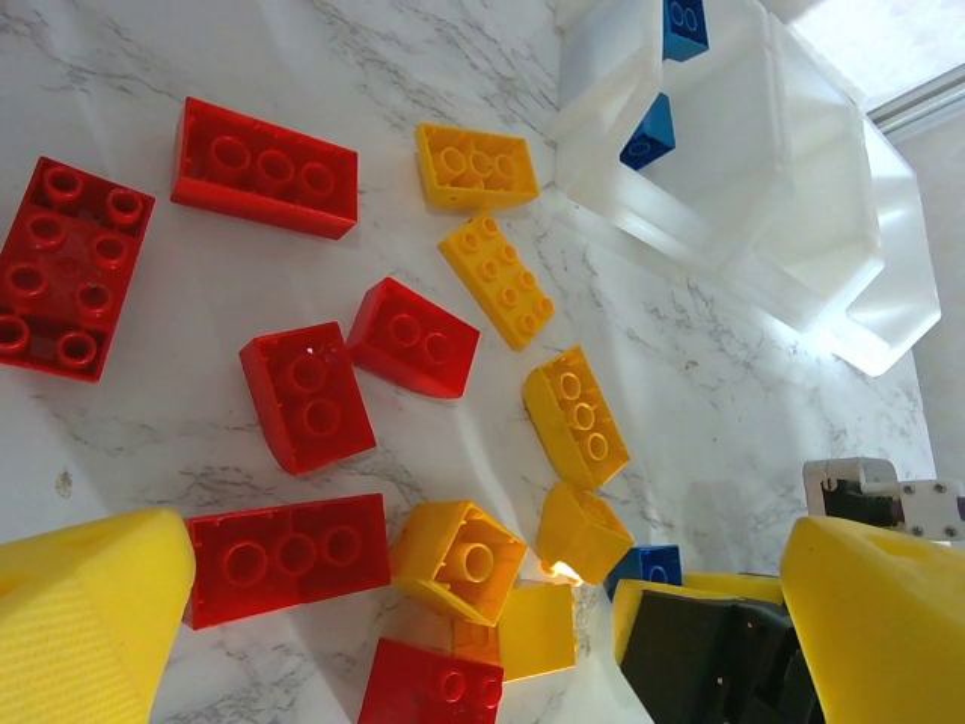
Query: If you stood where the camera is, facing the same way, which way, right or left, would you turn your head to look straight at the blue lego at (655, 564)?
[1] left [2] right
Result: [2] right
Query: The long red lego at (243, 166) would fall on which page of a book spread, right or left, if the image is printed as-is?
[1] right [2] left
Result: [2] left
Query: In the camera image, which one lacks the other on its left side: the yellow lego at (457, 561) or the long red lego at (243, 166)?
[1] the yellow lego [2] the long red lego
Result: [2] the long red lego
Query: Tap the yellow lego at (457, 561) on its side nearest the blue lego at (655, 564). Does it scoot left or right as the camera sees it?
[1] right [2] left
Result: [2] left
